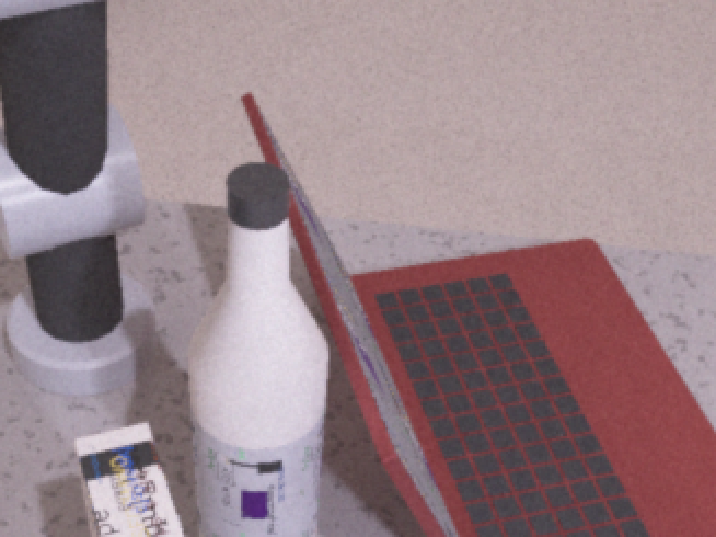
Input: How do the spot at pixel [614, 334] and the spot at pixel [620, 121] compare, which is closer to the camera?
Output: The spot at pixel [614, 334]
Input: How do the spot at pixel [638, 426] and the spot at pixel [66, 176] compare, which is closer to the camera?
Output: The spot at pixel [66, 176]
Input: How do the spot at pixel [498, 152] and the spot at pixel [33, 215] compare, which is closer to the camera?
Output: The spot at pixel [33, 215]
Input: Compute the depth of the laptop located at [530, 419] in camera coordinates.
Output: ~33 inches
Input: How far is the spot at pixel [73, 196] from me, looking through this camera?
Output: ~30 inches
Input: Next, the distance between the laptop located at [530, 419] and the spot at pixel [66, 176].
Output: ~14 inches
